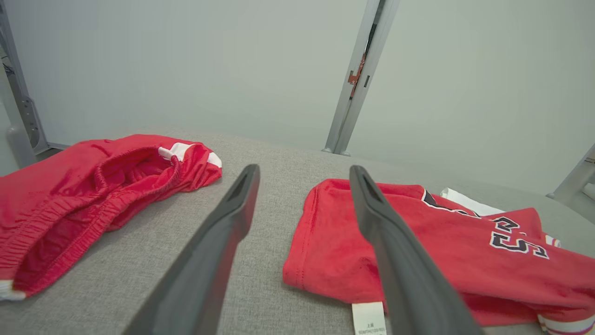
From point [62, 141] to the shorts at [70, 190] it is 82 cm.
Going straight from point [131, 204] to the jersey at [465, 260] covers 34 cm.
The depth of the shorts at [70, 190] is 19 cm.
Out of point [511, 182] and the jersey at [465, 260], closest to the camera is the jersey at [465, 260].
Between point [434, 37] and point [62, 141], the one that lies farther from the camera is point [62, 141].
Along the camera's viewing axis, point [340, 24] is 60 cm out.
